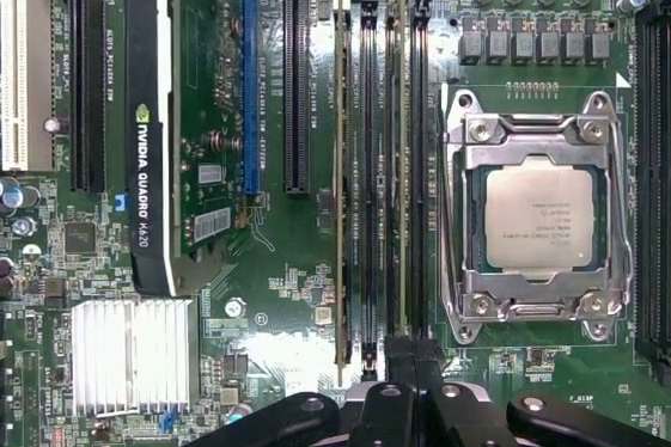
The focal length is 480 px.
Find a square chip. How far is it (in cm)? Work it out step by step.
Pixel: (78, 233)
Edge pixels: (63, 238), (95, 238)
Size in pixels = 95 − 63 = 32 px
True size ≈ 1.2 cm
Depth = focal length × true size ÷ size in pixels = 480 × 1.2 ÷ 32 = 18.0 cm
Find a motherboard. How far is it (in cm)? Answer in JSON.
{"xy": [317, 122], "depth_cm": 19.0}
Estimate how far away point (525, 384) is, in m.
0.195
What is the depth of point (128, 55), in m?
0.120
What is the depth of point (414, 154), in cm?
19.0
